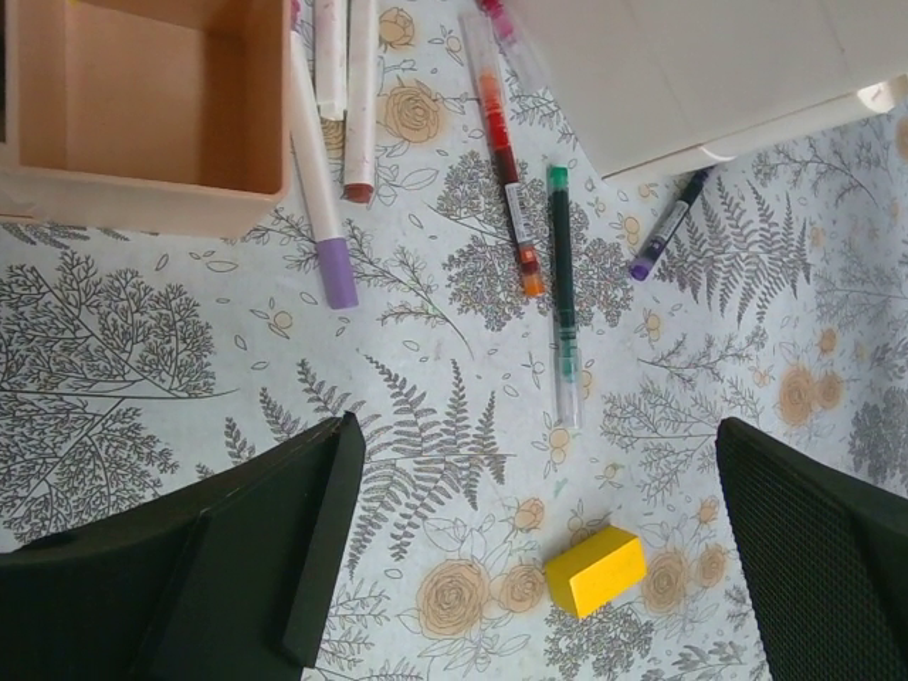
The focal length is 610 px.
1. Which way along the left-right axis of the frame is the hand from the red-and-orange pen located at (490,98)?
right
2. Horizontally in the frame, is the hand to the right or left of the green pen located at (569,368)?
left
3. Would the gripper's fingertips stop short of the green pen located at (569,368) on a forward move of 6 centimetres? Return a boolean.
true
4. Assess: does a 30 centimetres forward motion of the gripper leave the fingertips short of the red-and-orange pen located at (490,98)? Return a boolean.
false
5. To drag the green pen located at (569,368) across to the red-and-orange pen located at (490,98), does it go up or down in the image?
up
